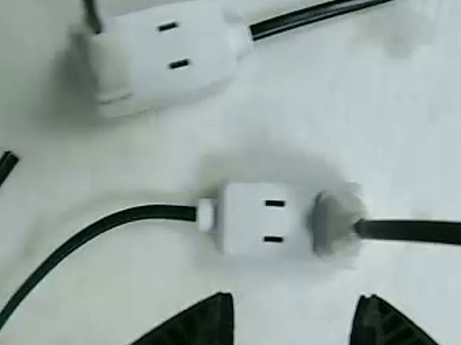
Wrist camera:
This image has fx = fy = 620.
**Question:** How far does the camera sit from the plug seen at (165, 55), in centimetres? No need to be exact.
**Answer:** Maybe 19 cm.

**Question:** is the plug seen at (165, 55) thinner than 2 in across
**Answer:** yes

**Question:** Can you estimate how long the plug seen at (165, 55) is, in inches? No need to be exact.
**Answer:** My estimate is 2 in.

